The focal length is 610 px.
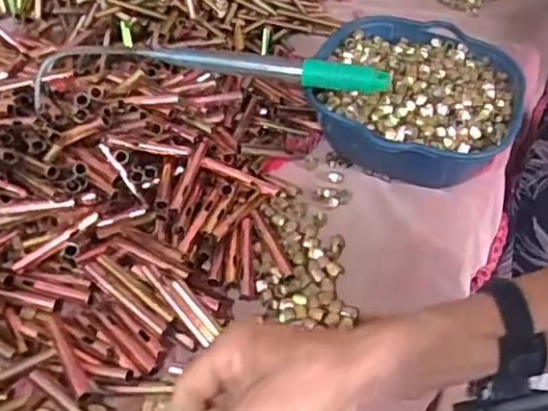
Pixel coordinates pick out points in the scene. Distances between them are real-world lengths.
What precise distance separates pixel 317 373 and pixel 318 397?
0.51 inches

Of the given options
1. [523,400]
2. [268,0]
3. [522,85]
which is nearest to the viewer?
[523,400]

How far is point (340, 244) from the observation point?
0.57 m

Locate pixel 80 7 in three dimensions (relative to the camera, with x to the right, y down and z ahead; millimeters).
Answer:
(-246, -259, 828)

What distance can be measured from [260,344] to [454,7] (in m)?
0.69

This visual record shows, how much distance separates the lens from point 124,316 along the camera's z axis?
0.53m

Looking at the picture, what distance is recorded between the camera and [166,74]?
671 mm

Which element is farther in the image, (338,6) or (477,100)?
(338,6)

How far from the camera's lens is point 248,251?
567 millimetres

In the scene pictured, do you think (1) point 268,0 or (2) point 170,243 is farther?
(1) point 268,0

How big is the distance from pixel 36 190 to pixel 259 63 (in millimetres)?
227

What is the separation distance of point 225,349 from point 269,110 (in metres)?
0.35

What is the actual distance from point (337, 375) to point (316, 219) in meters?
0.24

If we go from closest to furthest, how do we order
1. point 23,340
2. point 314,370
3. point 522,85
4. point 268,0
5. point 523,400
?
1. point 314,370
2. point 523,400
3. point 23,340
4. point 522,85
5. point 268,0

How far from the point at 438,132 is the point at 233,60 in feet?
0.71

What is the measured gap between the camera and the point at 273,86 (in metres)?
0.69

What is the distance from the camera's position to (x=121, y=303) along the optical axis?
535 millimetres

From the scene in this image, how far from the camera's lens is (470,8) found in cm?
89.0

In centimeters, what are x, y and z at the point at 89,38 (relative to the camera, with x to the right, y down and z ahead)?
(-22.5, -20.9, 79.5)

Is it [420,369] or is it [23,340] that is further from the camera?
[23,340]

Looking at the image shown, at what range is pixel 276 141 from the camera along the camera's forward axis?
2.215 ft

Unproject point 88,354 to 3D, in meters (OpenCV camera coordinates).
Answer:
(-0.139, 0.113, 0.513)

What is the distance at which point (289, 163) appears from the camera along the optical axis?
0.66 metres
